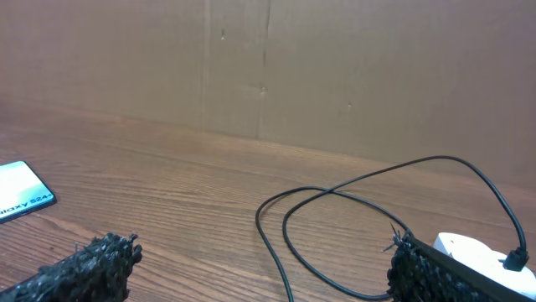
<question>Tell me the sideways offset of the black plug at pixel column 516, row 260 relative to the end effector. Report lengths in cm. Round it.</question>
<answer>right by 25 cm</answer>
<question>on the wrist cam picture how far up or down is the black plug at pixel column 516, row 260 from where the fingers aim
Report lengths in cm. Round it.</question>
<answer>down by 14 cm</answer>
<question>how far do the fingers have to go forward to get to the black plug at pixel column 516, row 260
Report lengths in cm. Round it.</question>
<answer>approx. 13 cm</answer>
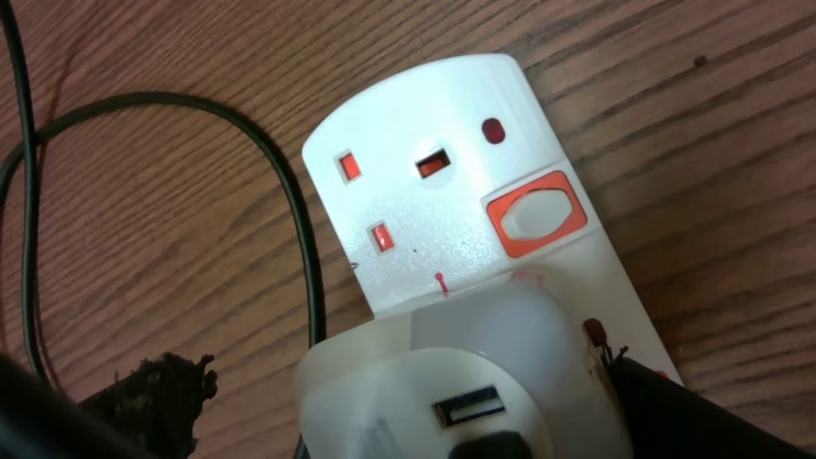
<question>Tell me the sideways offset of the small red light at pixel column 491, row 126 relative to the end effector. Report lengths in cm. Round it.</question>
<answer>right by 2 cm</answer>
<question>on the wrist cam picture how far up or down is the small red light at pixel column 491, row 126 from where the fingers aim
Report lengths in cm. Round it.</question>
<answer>up by 5 cm</answer>
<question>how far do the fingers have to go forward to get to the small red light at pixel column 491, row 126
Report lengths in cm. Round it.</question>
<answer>approx. 3 cm</answer>
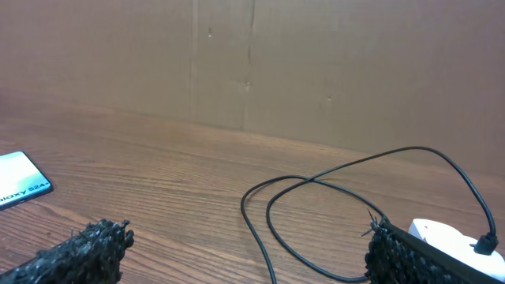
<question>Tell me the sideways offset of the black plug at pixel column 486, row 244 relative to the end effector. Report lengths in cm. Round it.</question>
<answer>right by 25 cm</answer>
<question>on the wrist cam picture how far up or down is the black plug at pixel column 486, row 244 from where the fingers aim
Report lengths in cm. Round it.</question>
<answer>down by 14 cm</answer>
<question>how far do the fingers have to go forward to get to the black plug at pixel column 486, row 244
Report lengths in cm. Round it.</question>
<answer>approx. 13 cm</answer>
